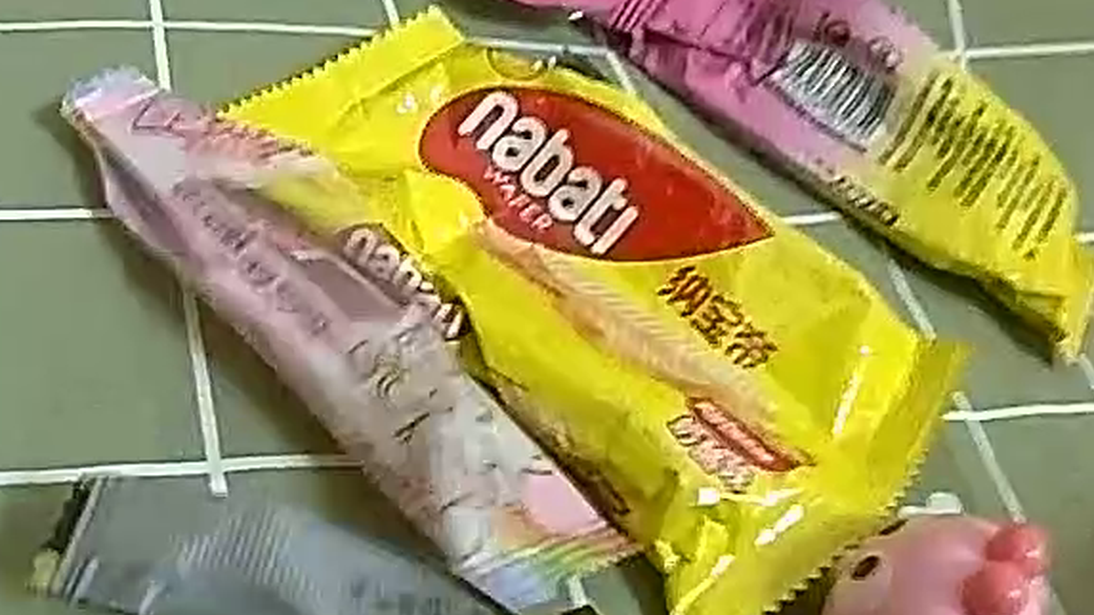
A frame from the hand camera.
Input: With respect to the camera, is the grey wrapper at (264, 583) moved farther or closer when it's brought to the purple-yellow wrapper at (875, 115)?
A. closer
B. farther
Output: B. farther
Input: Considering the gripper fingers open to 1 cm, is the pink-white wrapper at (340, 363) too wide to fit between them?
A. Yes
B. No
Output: A. Yes
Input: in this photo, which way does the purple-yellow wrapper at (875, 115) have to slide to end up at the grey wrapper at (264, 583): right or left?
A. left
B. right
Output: A. left
